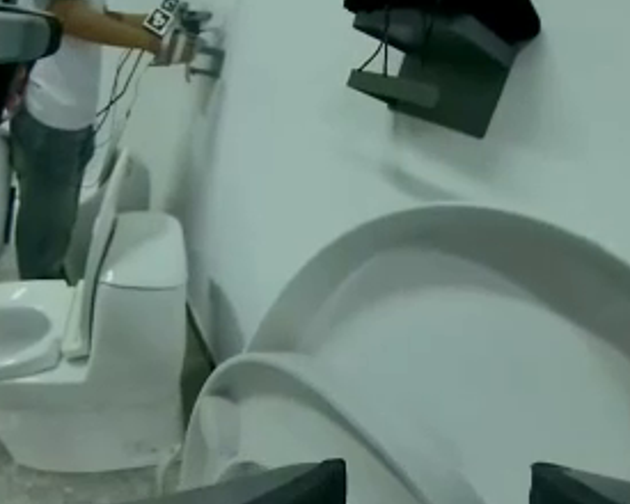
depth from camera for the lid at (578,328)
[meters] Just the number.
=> 0.118
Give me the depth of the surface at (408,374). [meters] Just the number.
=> 0.196
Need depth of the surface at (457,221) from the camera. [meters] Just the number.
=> 0.154
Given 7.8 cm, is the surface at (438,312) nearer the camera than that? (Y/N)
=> N
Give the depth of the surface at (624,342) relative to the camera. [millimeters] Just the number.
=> 100
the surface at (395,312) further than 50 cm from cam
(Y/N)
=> N
